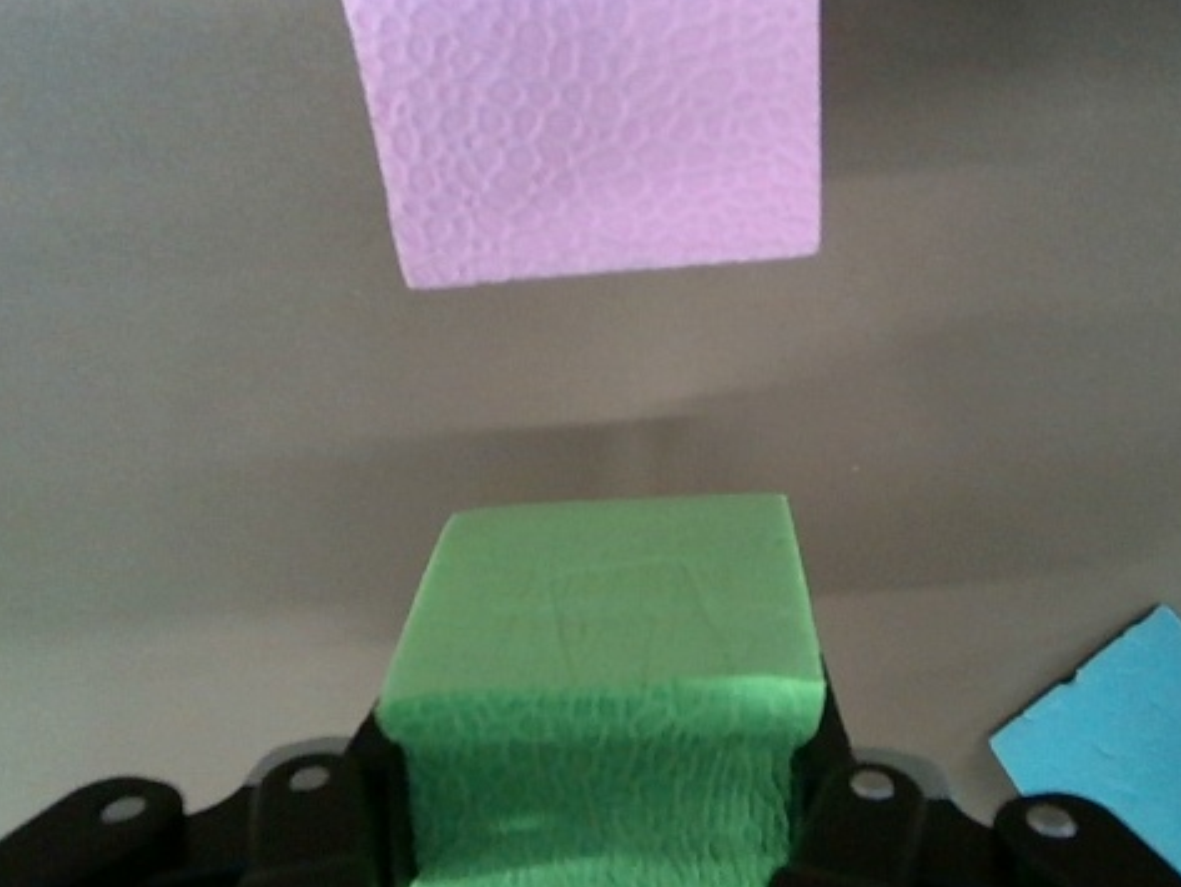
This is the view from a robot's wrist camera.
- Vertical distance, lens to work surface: 18cm.
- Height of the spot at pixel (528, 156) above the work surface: 6cm.
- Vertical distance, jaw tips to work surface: 7cm.
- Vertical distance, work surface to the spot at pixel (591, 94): 6cm.
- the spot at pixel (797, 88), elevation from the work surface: 6cm.
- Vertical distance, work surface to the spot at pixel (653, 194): 6cm.
